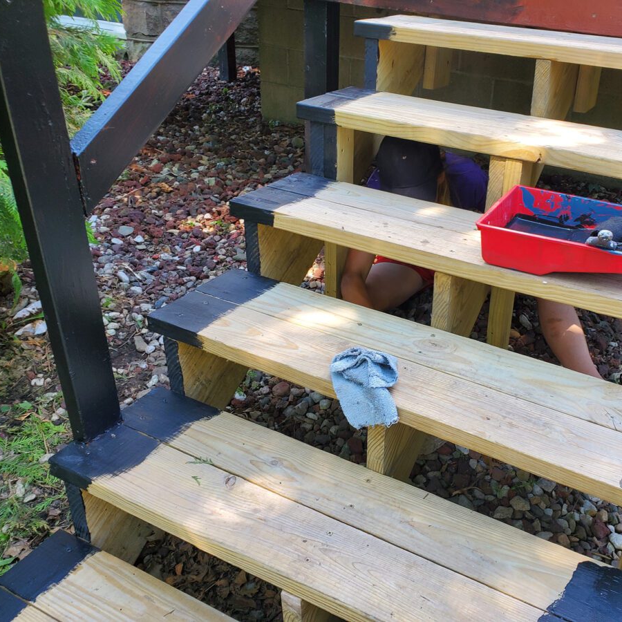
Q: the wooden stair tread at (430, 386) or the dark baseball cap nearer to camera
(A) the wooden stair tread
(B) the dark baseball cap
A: A
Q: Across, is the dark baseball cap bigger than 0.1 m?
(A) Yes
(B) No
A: A
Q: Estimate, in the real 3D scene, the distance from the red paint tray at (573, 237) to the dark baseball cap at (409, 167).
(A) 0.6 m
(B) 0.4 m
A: A
